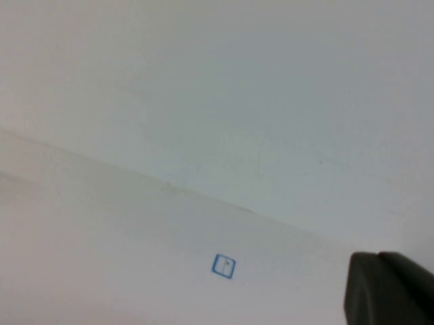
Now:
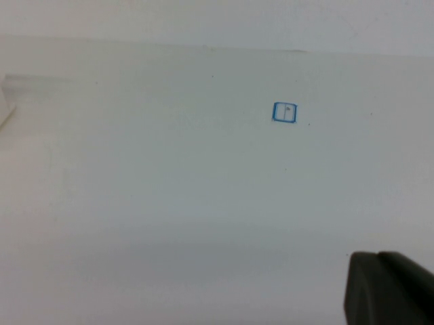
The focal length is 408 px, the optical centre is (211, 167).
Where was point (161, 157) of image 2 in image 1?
[98, 286]
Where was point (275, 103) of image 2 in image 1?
[217, 255]
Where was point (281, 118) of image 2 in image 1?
[220, 270]
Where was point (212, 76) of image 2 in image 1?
[166, 214]
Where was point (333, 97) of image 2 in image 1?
[268, 261]
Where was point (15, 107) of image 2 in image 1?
out of view
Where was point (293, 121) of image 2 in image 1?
[230, 276]
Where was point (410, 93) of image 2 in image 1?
[333, 273]
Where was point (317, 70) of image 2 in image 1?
[259, 232]
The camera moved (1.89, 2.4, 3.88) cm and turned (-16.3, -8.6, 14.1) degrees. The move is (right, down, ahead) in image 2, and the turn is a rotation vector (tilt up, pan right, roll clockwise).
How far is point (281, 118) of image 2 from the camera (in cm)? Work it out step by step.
Match in image 1: (220, 270)
Lens distortion: small
Corrected for the turn = (220, 270) rotated by (16.3, 8.6, -14.1) degrees = (291, 141)
Disparity in y = 141 − 118 = 23 px
Pixels from centre = 141 − 167 = -26 px
Depth = (focal length × move down − pixels from centre × move ahead) / disparity = (408 × 2.4 − (-26) × 3.88) / 23 = (979.2 − (-100.88)) / 23 = 1080.08 / 23 = 47.0 cm
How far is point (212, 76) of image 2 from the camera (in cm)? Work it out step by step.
Match in image 1: (166, 214)
Lens distortion: small
Corrected for the turn = (166, 214) rotated by (16.3, 8.6, -14.1) degrees = (226, 100)
Disparity in y = 100 − 76 = 24 px
Pixels from centre = 100 − 167 = -67 px
Depth = (focal length × move down − pixels from centre × move ahead) / disparity = (408 × 2.4 − (-67) × 3.88) / 24 = (979.2 − (-259.96)) / 24 = 1239.16 / 24 = 51.6 cm
